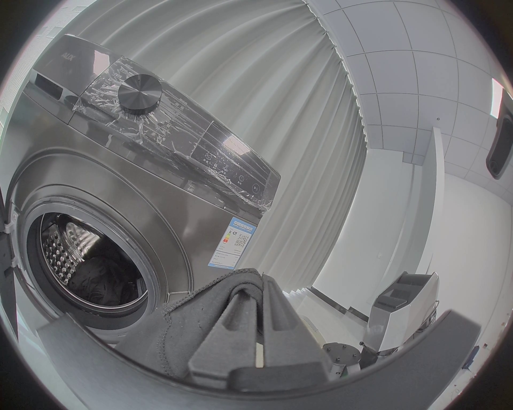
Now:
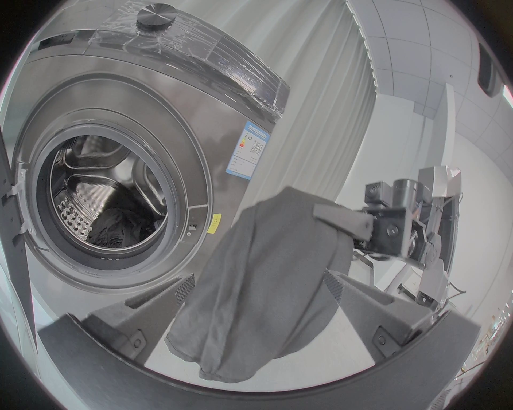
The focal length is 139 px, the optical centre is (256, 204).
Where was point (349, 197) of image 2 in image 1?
[343, 252]
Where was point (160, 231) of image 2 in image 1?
[141, 301]
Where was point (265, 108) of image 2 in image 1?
[252, 204]
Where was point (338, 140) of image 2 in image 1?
[330, 199]
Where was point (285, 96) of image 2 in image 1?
[275, 187]
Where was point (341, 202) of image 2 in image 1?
[335, 258]
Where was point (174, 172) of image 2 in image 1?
[155, 262]
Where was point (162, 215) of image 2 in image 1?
hidden
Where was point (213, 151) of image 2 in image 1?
[195, 247]
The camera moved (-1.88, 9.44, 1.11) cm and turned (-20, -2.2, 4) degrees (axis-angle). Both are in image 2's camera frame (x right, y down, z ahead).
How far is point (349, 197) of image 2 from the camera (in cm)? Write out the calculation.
Match in image 1: (343, 252)
Lens distortion: too large to triangulate
Depth ≈ 205.2 cm
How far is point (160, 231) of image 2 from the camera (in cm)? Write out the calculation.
Match in image 1: (141, 301)
Lens distortion: too large to triangulate
Depth ≈ 30.2 cm
